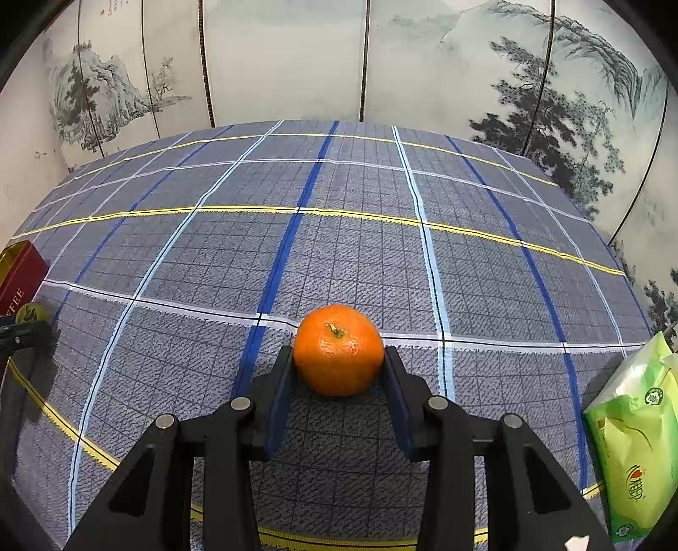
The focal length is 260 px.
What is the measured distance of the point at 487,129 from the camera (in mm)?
533

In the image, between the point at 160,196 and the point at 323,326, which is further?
the point at 160,196

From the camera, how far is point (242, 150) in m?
0.31

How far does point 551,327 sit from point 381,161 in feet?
0.82

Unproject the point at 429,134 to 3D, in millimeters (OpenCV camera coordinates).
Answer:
(166, -275, 388)

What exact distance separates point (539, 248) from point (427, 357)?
181 mm

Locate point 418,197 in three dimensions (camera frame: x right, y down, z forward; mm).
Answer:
(79, -87, 231)

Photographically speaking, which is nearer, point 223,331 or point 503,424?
point 503,424

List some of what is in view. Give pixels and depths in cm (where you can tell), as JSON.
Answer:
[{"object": "orange mandarin", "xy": [337, 350], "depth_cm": 9.9}, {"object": "green tomato", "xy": [31, 312]}, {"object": "painted folding screen", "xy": [287, 59]}, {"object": "blue-grey checked tablecloth", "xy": [339, 237], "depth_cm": 18.7}, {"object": "green tissue pack", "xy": [635, 441]}]

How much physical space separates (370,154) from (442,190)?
4.28 inches

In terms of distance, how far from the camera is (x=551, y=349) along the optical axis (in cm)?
12.8

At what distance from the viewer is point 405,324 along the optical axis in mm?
141

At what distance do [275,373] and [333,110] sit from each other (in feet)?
2.58

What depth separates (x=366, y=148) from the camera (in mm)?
313

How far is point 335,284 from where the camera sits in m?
0.16

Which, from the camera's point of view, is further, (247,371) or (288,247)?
(288,247)

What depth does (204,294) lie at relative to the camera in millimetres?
151

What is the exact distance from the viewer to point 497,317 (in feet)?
0.48
